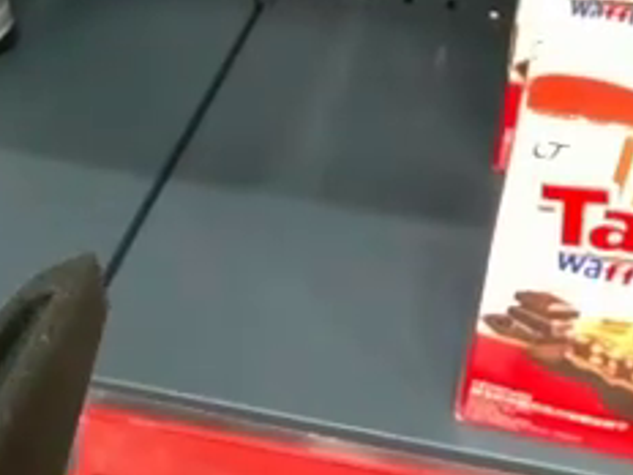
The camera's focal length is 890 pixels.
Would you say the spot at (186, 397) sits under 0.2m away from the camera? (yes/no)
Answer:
no
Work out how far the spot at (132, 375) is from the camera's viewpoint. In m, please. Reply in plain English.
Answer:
The spot at (132, 375) sits 0.346m from the camera.
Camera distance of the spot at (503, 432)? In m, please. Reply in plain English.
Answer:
The spot at (503, 432) is at a depth of 0.323m.
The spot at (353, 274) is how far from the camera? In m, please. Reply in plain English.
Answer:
The spot at (353, 274) has a depth from the camera of 0.385m.
